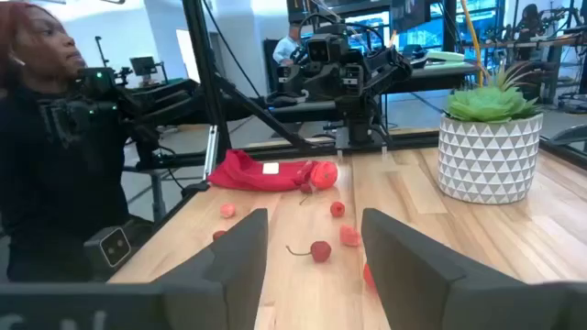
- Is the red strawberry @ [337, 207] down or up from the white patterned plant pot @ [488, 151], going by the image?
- Down.
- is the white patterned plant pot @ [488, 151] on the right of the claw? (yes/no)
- Yes.
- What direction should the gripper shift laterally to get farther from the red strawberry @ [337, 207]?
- Left.
